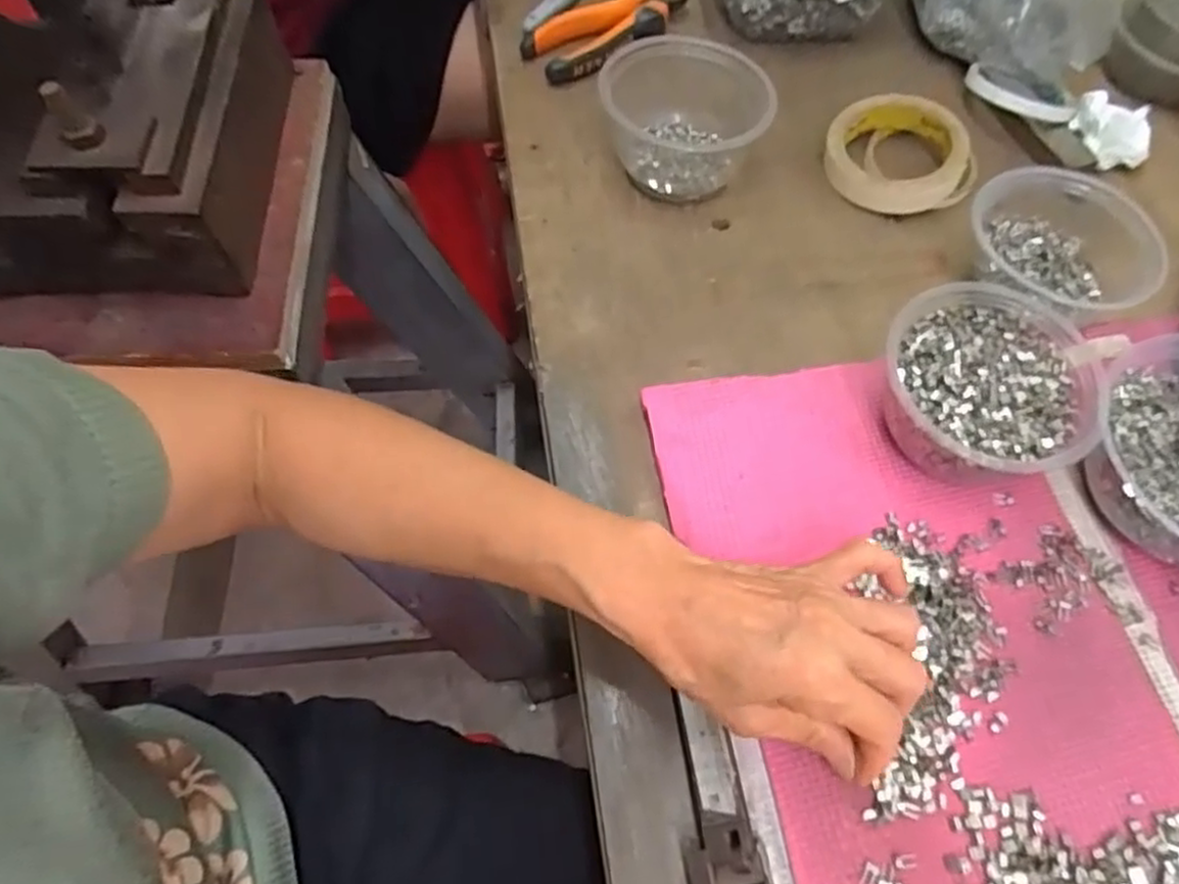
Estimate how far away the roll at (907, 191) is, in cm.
54.6
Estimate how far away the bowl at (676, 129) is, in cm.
52.2
